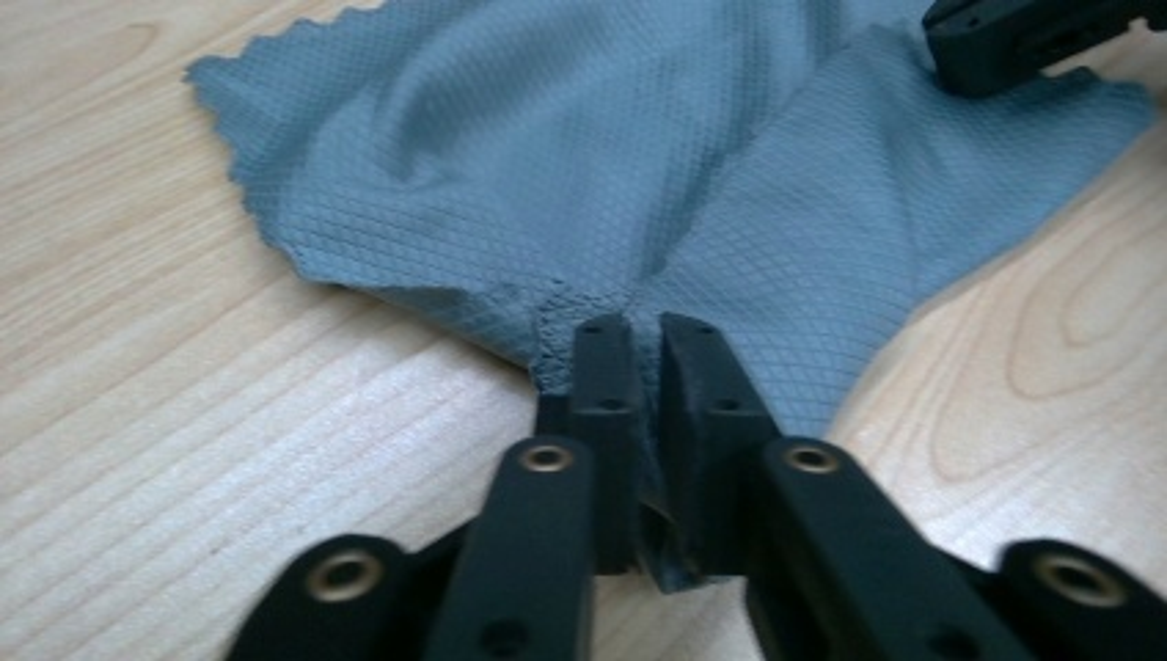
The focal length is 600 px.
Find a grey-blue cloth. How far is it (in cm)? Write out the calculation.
Position in the image: (529, 163)
Edges: (254, 217), (1047, 217)
Size in pixels = 1047 - 254 = 793 px
True size: about 18.7 cm
Distance from the camera = focal length * true size / size in pixels = 600 * 18.7 / 793 = 14.1 cm
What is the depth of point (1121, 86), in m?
0.166
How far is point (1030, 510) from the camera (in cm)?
11.9
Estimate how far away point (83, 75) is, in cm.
16.2
